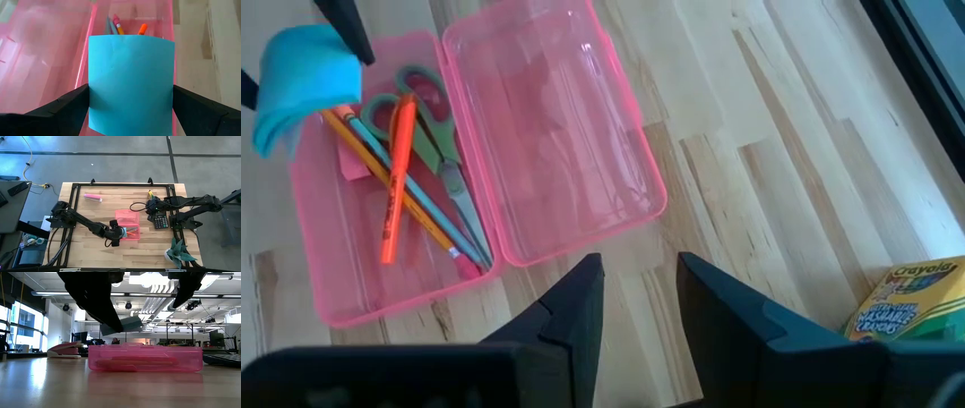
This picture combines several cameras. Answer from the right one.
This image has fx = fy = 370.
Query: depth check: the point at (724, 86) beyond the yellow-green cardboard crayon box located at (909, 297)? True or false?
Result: true
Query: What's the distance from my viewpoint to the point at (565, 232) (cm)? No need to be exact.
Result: 30
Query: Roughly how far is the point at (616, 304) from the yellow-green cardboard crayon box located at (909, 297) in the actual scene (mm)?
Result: 208
